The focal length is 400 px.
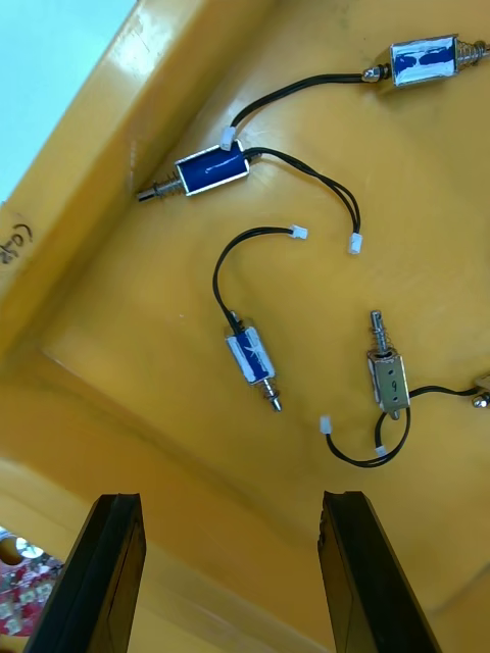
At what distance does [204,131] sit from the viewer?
181mm

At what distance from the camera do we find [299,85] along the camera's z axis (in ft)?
0.573

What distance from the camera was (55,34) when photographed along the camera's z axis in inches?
6.68

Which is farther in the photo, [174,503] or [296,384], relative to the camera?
[296,384]

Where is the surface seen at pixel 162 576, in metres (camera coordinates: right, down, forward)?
(-0.030, 0.110, 0.167)

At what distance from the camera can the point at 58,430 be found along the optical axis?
0.176 m

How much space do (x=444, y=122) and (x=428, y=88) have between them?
1.7 centimetres

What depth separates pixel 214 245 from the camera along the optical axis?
0.195 m

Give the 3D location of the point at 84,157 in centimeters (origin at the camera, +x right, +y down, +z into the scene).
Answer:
(-4.7, -4.9, 12.3)

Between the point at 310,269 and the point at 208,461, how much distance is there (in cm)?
12.0

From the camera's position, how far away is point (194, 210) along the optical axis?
190 millimetres

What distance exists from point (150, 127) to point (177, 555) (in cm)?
16.9

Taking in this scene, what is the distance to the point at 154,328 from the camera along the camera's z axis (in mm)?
205

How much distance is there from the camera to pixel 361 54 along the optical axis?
0.173 meters

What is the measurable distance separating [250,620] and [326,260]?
167 millimetres

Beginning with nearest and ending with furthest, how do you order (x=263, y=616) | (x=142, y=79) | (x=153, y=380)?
(x=142, y=79) → (x=263, y=616) → (x=153, y=380)

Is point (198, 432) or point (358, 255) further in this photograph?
point (198, 432)

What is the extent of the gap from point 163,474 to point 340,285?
13.0 centimetres

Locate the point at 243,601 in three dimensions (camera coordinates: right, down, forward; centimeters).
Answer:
(0.4, 12.3, 17.1)

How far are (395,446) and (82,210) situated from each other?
20.1 cm

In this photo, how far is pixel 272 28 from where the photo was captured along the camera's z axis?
6.68 inches

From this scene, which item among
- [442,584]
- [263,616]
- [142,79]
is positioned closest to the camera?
[142,79]

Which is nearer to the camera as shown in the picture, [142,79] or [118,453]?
[142,79]
